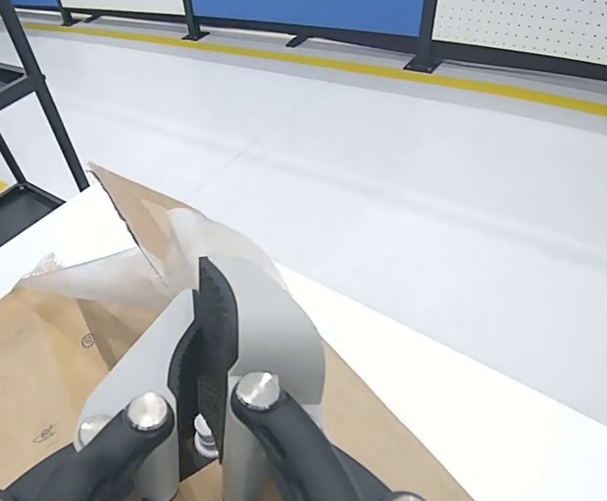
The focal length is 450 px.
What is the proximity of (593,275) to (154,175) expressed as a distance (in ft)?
4.83

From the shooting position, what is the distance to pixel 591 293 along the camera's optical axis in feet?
4.24

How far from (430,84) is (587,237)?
40.59 inches

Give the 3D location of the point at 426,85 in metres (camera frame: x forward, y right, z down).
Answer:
(2.168, 0.532, -0.719)

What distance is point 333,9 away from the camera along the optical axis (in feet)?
7.67

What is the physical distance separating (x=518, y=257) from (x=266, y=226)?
0.75m

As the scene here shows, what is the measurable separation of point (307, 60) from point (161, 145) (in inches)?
38.82

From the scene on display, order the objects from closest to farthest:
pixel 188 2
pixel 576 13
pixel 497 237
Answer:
pixel 497 237, pixel 576 13, pixel 188 2

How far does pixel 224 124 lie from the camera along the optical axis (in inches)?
78.47

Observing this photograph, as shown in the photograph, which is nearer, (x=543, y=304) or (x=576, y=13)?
(x=543, y=304)

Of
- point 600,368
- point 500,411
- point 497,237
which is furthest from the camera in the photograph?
point 497,237

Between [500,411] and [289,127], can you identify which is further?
[289,127]

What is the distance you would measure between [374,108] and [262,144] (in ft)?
1.73

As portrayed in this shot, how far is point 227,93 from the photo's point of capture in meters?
2.21

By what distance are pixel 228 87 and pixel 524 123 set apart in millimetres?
1312

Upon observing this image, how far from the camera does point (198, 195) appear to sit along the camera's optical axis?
1635 mm

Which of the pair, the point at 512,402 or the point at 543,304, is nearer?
the point at 512,402

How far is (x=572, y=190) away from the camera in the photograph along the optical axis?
1.60m

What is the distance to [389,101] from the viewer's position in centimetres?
207.2

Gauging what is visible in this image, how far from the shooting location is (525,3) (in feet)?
6.43

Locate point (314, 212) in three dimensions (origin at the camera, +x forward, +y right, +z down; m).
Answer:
(1.561, 0.020, -0.107)

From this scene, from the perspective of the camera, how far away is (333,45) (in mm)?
2537

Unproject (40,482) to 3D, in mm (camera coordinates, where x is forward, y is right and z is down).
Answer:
(71, -47, 42)
